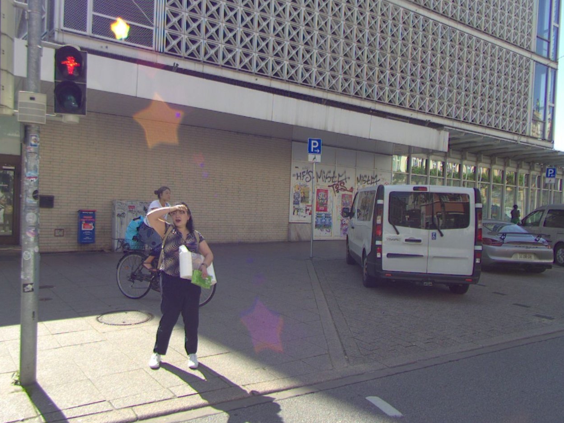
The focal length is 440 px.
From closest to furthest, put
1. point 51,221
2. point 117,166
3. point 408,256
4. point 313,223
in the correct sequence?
1. point 408,256
2. point 51,221
3. point 117,166
4. point 313,223

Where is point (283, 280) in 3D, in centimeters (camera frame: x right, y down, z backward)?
(1, 127, -858)

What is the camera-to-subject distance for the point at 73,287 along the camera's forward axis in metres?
6.99

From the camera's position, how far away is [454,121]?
69.7 ft

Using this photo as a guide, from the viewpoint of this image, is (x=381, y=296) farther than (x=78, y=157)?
No

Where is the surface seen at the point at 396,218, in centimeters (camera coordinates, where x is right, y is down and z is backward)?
(197, 12, -806)

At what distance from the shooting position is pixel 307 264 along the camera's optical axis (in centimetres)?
1089

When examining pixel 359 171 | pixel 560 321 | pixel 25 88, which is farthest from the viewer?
pixel 359 171

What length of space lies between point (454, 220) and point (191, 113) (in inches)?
353

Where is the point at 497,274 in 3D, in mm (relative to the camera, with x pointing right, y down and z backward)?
(4988, 1418, -11057)

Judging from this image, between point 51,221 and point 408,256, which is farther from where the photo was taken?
point 51,221

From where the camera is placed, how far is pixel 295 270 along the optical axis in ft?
32.0

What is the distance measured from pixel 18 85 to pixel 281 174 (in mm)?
13265

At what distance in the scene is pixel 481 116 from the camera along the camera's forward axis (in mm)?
22483

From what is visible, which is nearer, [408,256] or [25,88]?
[25,88]

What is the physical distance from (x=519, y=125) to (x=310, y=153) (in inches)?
651

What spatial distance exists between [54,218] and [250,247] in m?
5.78

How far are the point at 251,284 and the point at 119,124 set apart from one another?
289 inches

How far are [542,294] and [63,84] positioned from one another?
9.11 meters

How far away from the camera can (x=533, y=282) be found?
10290 mm

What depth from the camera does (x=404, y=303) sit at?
7.55 m

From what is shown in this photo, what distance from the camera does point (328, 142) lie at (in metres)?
17.8

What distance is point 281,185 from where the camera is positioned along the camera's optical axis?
1644 centimetres
